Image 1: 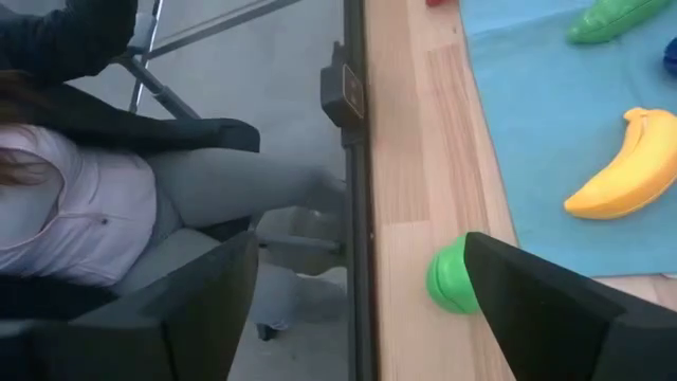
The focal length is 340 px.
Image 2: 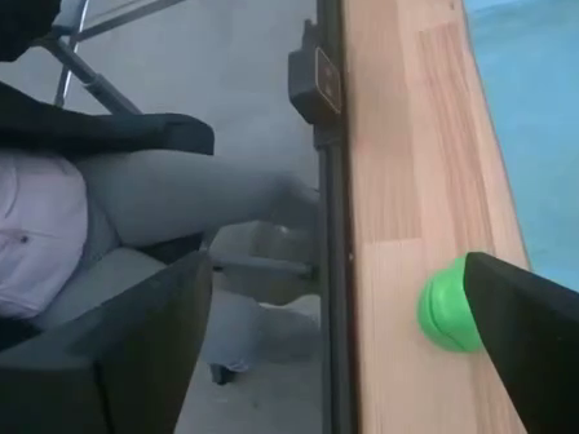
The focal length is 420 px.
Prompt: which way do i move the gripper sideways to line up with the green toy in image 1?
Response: right

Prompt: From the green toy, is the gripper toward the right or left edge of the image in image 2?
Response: left

